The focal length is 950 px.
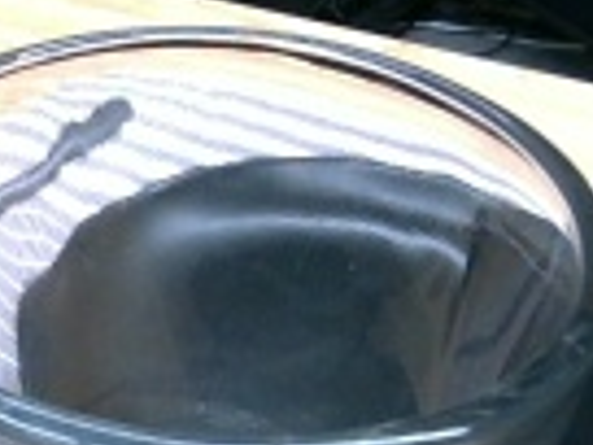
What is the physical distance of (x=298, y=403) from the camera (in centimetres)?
12.8

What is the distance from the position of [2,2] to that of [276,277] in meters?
0.538

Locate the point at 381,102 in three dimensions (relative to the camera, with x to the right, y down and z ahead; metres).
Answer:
(0.009, -0.013, 0.107)

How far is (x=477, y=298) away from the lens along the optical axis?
0.102 m

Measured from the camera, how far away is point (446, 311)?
0.347 ft

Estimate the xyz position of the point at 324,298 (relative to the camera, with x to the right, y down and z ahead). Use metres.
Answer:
(0.003, 0.010, 0.121)

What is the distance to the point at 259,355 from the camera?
129 mm

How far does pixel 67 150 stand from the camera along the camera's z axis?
112 mm

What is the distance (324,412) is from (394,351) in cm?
1.6

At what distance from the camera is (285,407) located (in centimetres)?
12.9

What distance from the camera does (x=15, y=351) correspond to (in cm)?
11.6

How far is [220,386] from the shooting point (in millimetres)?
131

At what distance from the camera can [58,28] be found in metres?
0.570

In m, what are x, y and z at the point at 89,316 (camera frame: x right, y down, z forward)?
(-0.028, 0.013, 0.124)
